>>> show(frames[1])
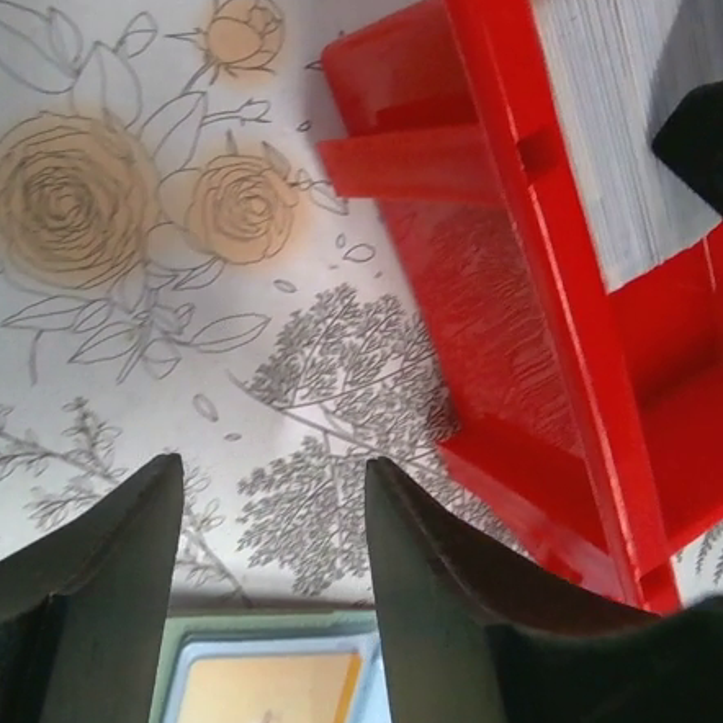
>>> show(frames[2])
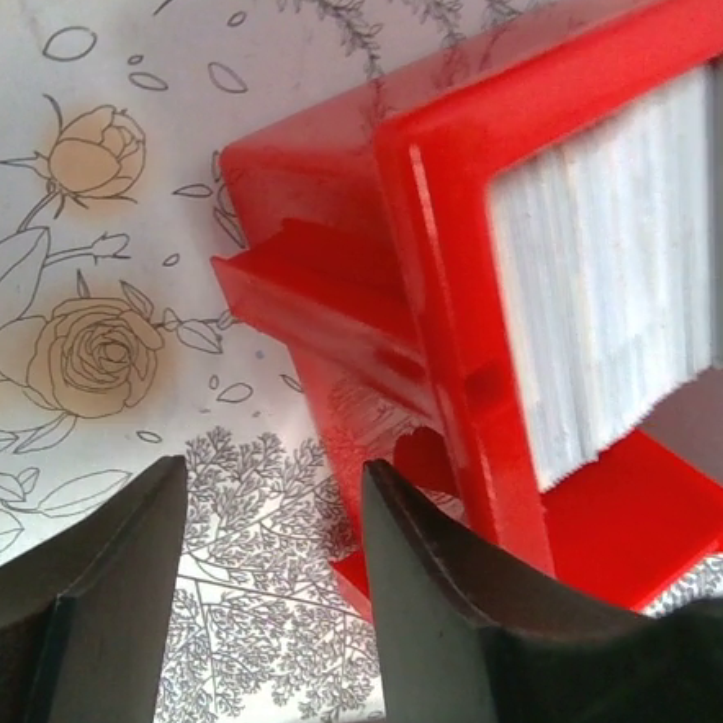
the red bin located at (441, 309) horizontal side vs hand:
Right
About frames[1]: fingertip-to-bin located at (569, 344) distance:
2.5 inches
